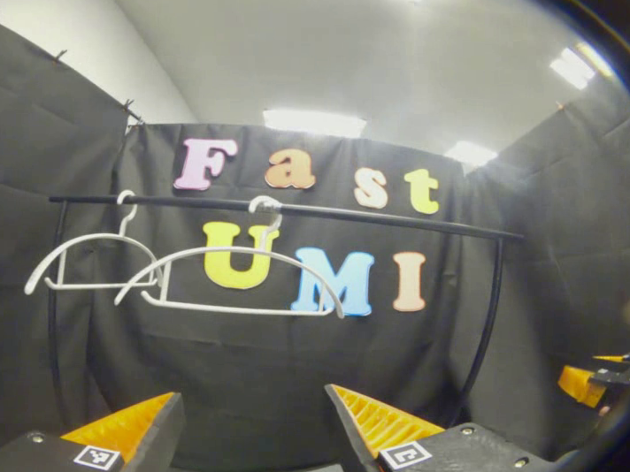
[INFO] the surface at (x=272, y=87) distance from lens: 277.3 centimeters.
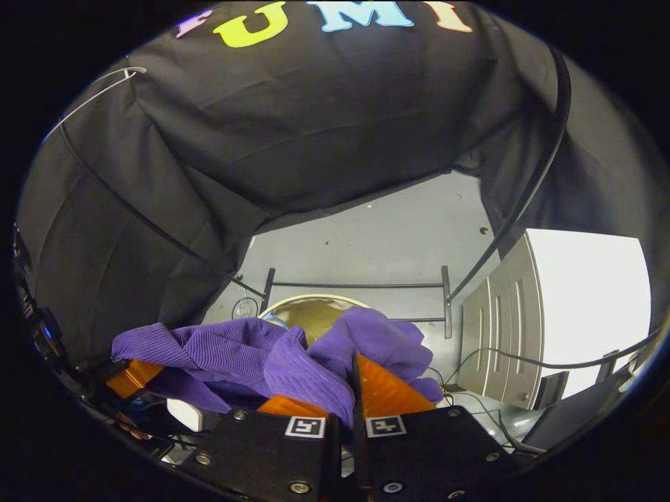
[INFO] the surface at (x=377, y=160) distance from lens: 102.2 centimeters.
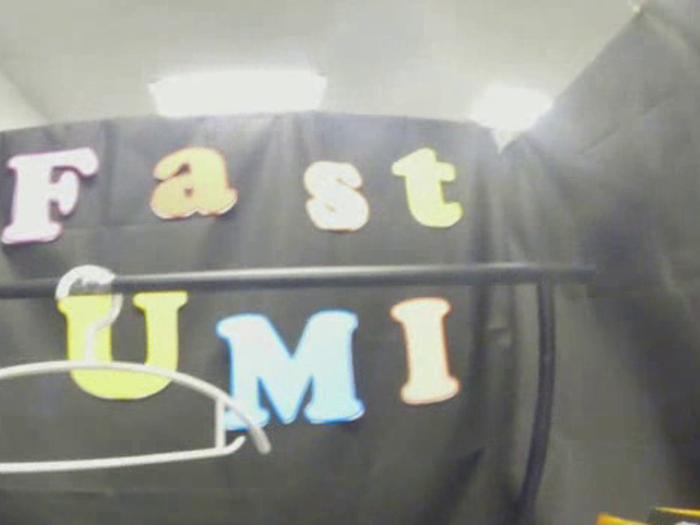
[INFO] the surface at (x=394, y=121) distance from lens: 150.4 centimeters.
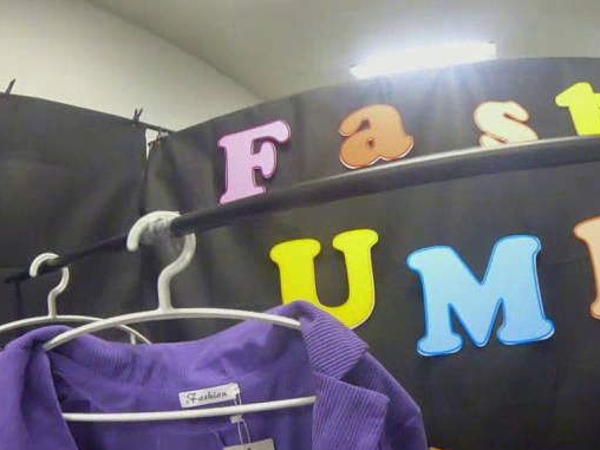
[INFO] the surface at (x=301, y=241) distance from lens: 120.4 centimeters.
